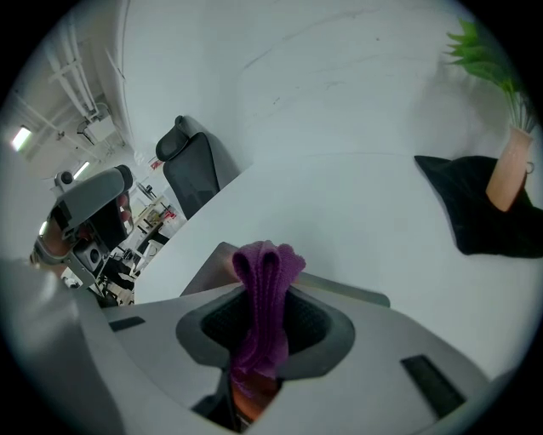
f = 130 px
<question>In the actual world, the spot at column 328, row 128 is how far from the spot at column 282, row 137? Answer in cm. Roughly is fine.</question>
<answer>15</answer>
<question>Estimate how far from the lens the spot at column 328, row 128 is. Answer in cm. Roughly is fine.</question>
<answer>27</answer>
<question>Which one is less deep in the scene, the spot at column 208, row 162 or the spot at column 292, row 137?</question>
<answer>spot at column 292, row 137</answer>
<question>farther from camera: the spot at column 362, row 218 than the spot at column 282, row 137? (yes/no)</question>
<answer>no</answer>
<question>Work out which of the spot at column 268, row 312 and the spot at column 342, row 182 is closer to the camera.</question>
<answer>spot at column 268, row 312</answer>
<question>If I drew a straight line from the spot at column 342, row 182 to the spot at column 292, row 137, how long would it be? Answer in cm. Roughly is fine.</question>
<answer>23</answer>
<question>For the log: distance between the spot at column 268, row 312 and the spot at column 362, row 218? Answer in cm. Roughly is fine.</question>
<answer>15</answer>
